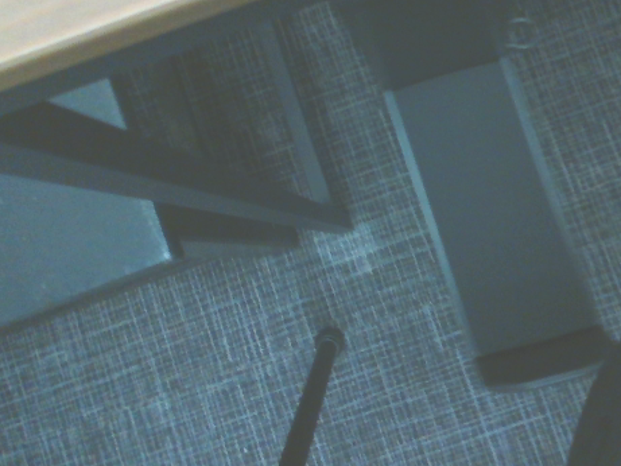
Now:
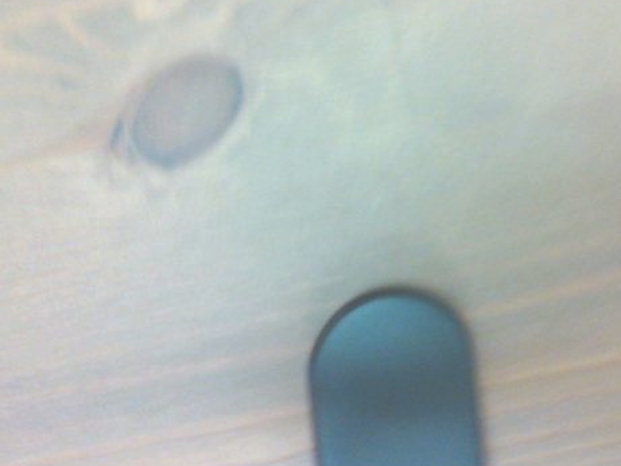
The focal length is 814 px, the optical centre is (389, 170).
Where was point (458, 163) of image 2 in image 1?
out of view
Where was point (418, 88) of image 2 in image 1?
out of view
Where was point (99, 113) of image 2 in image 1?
out of view
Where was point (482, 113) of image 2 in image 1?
out of view
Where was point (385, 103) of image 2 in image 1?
out of view
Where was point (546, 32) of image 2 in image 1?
out of view
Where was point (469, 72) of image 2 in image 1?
out of view
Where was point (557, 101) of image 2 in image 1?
out of view
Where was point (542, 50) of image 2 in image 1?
out of view
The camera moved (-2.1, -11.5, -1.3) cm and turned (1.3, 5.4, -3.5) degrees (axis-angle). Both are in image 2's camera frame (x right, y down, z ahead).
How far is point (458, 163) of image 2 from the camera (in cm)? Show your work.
Same point in image 1: out of view, so can't triangulate
Depth ≈ 18.0 cm
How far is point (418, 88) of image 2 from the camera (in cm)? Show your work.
Same point in image 1: out of view, so can't triangulate
Depth ≈ 17.9 cm
